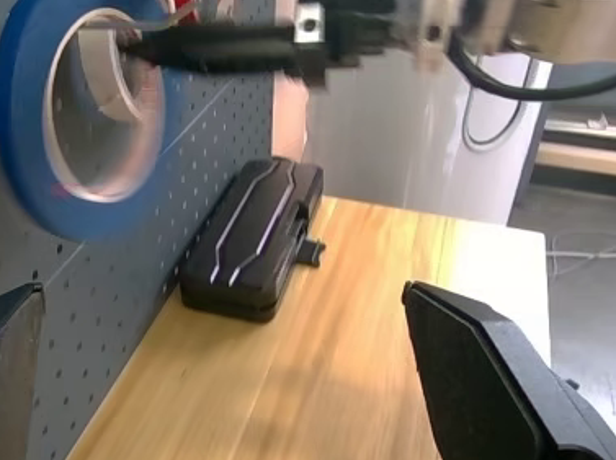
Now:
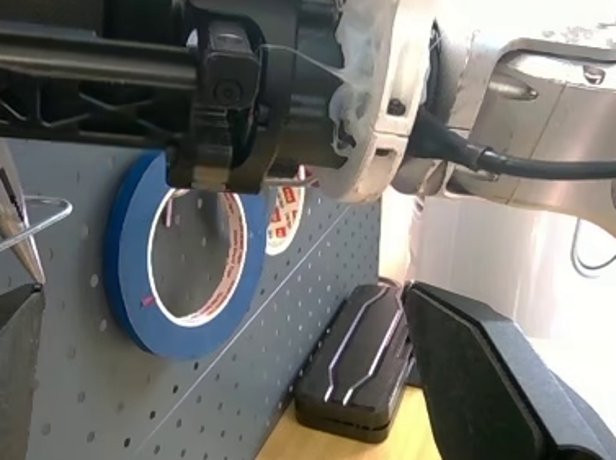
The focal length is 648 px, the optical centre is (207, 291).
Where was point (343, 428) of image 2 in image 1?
[230, 308]
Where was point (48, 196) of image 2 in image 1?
out of view
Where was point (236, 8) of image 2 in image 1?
out of view
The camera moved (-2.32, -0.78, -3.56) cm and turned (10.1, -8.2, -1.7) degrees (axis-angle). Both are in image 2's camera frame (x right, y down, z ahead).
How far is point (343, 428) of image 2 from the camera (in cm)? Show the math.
In image 1: (230, 308)
Lens distortion: small
Without the rotation = (230, 308) rotated by (-10.1, 8.2, 1.7) degrees = (323, 428)
Disparity in x = 323 − 343 = -20 px
Pixels from centre = 323 − 207 = 116 px
Depth = (focal length × move right − pixels from centre × move ahead) / disparity = (648 × (-2.32) − 116 × (-3.56)) / (-20) = (-1503.36 − (-412.96)) / (-20) = -1090.4 / (-20) = 54.5 cm
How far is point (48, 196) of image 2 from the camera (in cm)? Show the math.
In image 1: out of view, so can't triangulate
Depth by eye ≈ 26.3 cm
